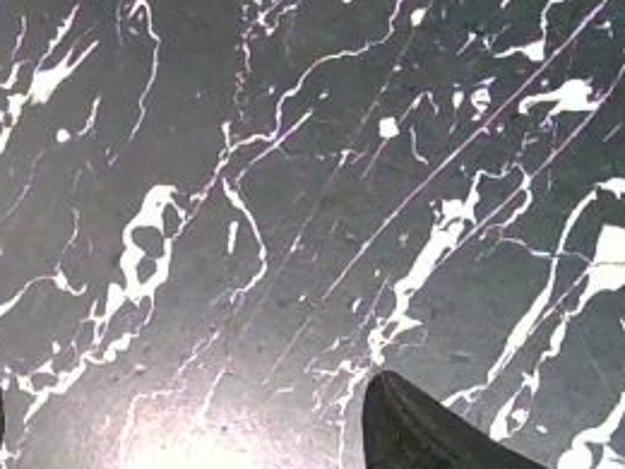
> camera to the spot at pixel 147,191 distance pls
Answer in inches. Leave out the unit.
13.6
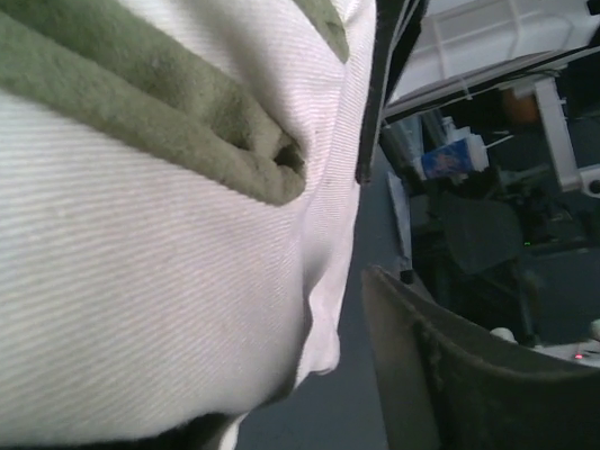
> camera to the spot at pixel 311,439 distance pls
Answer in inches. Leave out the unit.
18.2
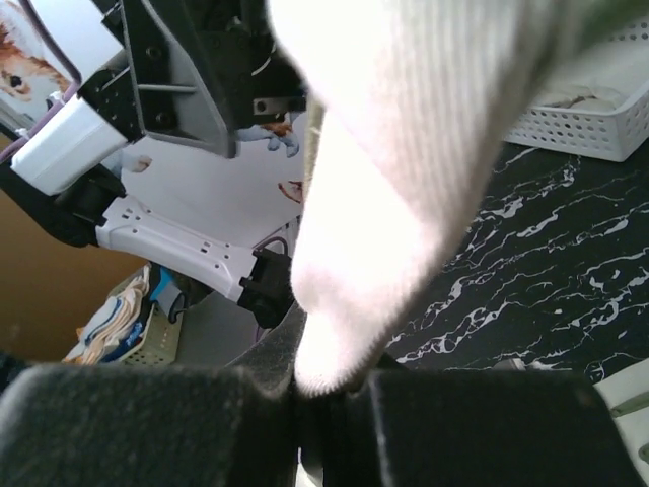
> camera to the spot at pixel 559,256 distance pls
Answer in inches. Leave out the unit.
18.0
